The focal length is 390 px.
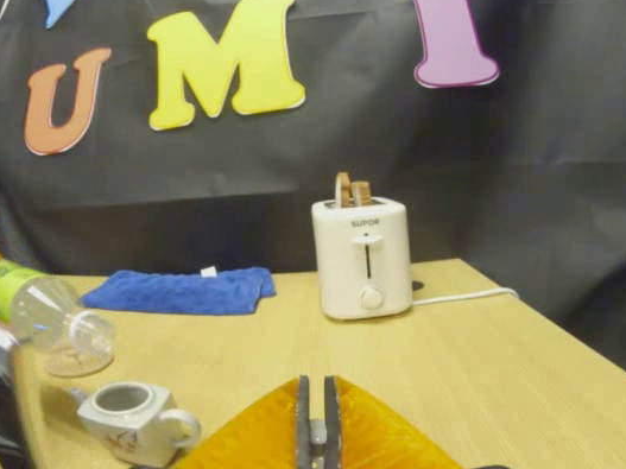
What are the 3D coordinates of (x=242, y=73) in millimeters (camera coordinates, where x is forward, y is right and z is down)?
(700, -146, -373)

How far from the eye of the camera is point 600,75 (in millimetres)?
504

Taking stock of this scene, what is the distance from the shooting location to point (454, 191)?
2.195ft

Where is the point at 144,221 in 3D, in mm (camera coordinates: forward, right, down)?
(777, -372, -29)

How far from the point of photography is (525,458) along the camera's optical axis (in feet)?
0.587

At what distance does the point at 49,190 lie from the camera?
819mm

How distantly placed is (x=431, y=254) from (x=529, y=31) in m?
0.547

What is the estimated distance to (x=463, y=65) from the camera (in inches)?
22.87

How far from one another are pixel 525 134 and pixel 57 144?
42.99 inches

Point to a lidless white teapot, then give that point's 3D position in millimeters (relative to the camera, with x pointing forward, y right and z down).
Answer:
(138, 419), at (194, -110, 134)

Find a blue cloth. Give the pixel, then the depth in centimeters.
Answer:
[182, 290], 63.9 centimeters

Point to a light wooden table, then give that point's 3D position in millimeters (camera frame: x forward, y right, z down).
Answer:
(508, 405), at (248, 157, 160)

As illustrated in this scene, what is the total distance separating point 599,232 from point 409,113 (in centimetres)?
45.1

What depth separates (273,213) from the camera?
2.403 feet

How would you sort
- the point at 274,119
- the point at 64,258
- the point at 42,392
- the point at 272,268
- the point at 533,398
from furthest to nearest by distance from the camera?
the point at 64,258 > the point at 272,268 > the point at 274,119 > the point at 42,392 > the point at 533,398

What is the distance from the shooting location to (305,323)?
0.504m

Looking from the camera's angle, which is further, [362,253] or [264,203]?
[264,203]

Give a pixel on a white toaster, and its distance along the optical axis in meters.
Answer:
(361, 257), 0.476 meters

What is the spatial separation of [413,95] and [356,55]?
0.142m

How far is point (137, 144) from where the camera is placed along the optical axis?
763mm

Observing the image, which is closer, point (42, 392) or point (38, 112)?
point (42, 392)
